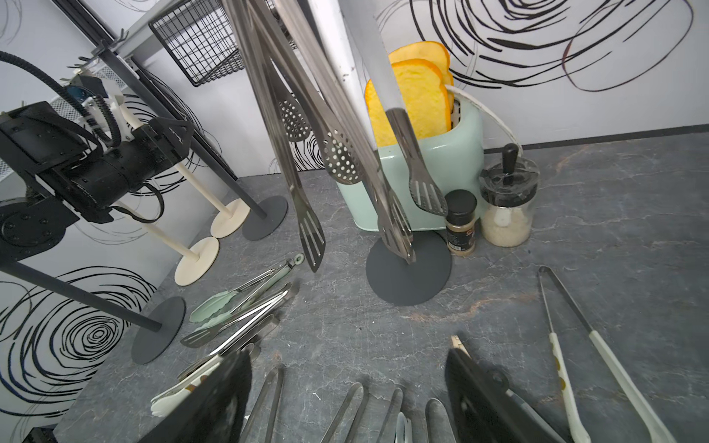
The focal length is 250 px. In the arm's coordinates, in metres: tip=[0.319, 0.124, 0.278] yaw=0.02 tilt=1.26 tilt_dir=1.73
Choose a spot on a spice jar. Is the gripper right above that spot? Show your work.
Spice jar: at (461, 200)
Going straight down, the gripper lands at: (443, 438)
Error right in the image ≈ 0.091 m
Error up in the image ≈ 0.210 m
Image right, in the arm's axes = (cos(yaw), sin(yaw)) = (cos(0.02), sin(0.02)) = (1.000, 0.020)
Image up, in the arm's axes = (-sin(yaw), cos(yaw)) = (-0.020, 1.000)
Move = error right * image right + error up * image up = 0.091 * (1.000, 0.020) + 0.210 * (-0.020, 1.000) = (0.087, 0.212) m
New position = tip + move = (0.319, 0.124) + (0.087, 0.212) = (0.406, 0.336) m
Distance to move = sqrt(0.087^2 + 0.212^2) = 0.229 m
Lined up (within 0.02 m)? 0.229 >= 0.02, so no
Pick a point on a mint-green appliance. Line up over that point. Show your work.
Mint-green appliance: at (451, 151)
Going straight down, the gripper lands at: (443, 438)
Error right in the image ≈ 0.094 m
Error up in the image ≈ 0.245 m
Image right, in the arm's axes = (cos(yaw), sin(yaw)) = (cos(0.02), sin(0.02)) = (1.000, 0.020)
Image up, in the arm's axes = (-sin(yaw), cos(yaw)) = (-0.020, 1.000)
Move = error right * image right + error up * image up = 0.094 * (1.000, 0.020) + 0.245 * (-0.020, 1.000) = (0.089, 0.247) m
New position = tip + move = (0.319, 0.124) + (0.089, 0.247) = (0.408, 0.371) m
Distance to move = sqrt(0.089^2 + 0.247^2) = 0.263 m
Already lined up (within 0.02 m)? 0.263 >= 0.02, so no
